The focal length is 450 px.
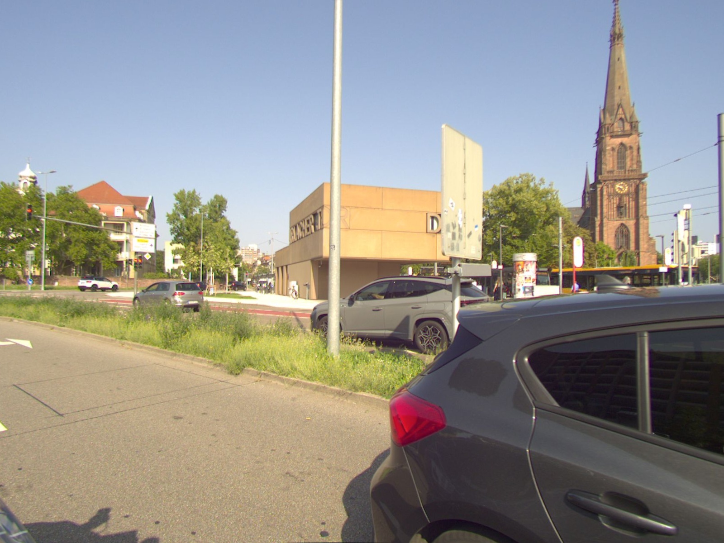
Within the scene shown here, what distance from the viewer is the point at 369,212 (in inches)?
1174

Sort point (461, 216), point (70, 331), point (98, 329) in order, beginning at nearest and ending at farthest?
point (461, 216), point (98, 329), point (70, 331)

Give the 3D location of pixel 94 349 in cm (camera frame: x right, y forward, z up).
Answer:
(-573, 940, -162)

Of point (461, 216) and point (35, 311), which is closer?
point (461, 216)

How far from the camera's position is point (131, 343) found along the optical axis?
944 cm

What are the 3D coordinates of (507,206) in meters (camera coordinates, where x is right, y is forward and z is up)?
(25.62, 81.01, 11.16)

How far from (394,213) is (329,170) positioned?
23251 mm

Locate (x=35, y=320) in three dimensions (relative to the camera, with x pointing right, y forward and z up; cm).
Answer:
(-1044, 1395, -152)

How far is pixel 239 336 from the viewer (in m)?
7.75

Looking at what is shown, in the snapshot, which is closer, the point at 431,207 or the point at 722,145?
the point at 722,145

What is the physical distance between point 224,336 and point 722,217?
55.4 feet

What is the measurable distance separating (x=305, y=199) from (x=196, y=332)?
2627 centimetres

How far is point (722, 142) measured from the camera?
15852 millimetres

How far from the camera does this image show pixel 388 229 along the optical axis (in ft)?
99.2

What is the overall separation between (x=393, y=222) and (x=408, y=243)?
1.70 metres

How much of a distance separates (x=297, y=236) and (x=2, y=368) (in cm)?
2985

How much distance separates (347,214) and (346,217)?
179 millimetres

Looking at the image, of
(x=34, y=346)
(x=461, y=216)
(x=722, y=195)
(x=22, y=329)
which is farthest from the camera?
(x=722, y=195)

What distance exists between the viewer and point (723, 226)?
52.0 ft

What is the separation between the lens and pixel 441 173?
5.60 m

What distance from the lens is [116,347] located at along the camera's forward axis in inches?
373

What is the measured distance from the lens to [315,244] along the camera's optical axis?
101ft

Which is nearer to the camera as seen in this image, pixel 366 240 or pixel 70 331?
pixel 70 331
